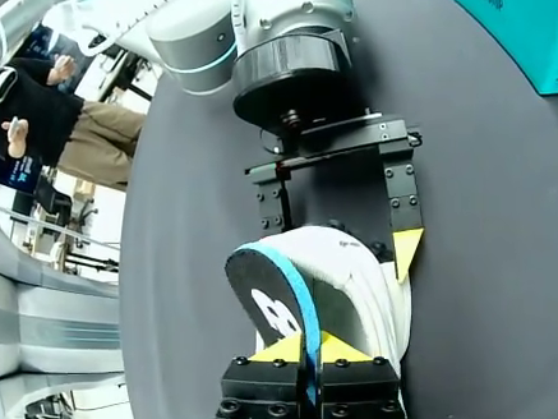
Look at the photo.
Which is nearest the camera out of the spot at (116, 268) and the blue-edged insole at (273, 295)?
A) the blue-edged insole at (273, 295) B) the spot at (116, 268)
A)

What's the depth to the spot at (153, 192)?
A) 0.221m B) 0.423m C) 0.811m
B)

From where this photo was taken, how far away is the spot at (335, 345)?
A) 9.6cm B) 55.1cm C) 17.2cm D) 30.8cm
A)

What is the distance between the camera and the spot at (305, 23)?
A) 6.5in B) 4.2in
A)

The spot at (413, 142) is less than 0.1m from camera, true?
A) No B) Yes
A)

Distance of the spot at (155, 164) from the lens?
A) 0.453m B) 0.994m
A)

